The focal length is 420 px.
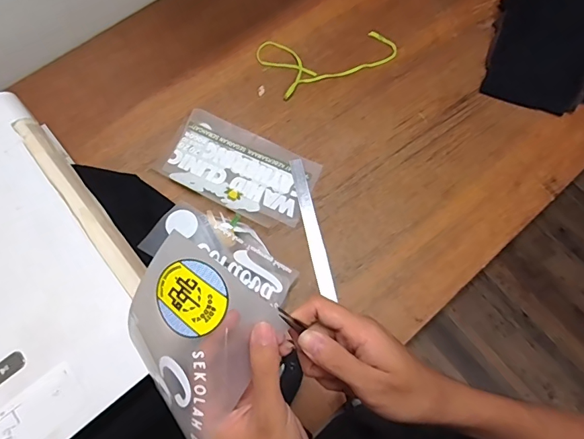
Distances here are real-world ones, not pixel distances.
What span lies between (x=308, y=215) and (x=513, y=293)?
1.146 metres

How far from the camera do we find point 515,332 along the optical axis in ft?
5.088

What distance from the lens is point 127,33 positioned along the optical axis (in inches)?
37.03

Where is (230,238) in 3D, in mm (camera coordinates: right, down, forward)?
(-109, 33, 724)

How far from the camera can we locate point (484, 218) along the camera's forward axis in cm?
81.6

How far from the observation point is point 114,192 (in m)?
0.710

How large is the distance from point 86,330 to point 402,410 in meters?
0.425

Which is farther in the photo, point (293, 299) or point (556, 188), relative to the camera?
point (556, 188)

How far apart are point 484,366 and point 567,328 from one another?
0.358 m

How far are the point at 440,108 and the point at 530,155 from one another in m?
0.201

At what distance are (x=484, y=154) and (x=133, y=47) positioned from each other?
0.786 meters

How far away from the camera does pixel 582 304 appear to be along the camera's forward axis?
5.255ft

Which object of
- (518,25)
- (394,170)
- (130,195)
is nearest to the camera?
(130,195)

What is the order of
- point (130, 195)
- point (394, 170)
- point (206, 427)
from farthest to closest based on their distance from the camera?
point (394, 170), point (130, 195), point (206, 427)

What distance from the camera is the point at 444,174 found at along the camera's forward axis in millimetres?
841

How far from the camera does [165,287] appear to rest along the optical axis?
292mm

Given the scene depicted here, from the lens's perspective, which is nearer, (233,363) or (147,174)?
(233,363)

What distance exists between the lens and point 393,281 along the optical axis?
0.760 metres

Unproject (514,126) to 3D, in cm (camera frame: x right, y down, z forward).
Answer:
(45.7, -19.1, 88.4)

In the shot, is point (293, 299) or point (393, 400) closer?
point (393, 400)

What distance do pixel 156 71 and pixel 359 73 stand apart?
0.436m

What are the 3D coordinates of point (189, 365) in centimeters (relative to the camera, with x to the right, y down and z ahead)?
(-7.2, 10.2, 29.0)

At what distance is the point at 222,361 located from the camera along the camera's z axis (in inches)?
11.61
